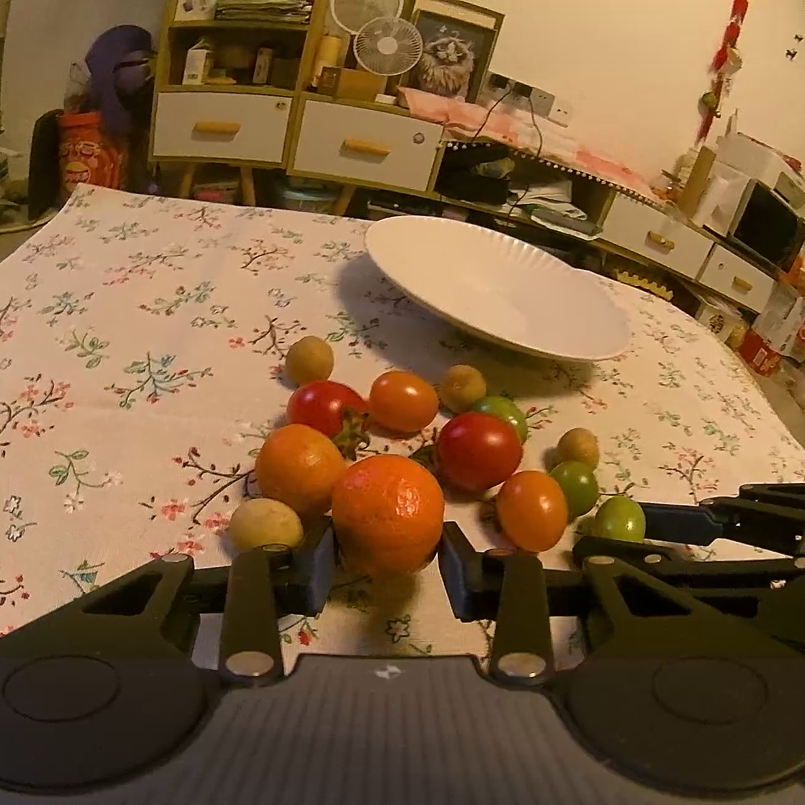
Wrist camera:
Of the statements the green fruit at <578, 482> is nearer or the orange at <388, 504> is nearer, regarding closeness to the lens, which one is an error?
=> The green fruit is nearer.
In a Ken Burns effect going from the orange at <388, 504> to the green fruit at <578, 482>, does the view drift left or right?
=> Right.
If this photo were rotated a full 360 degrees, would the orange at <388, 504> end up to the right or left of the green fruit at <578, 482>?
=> Left.
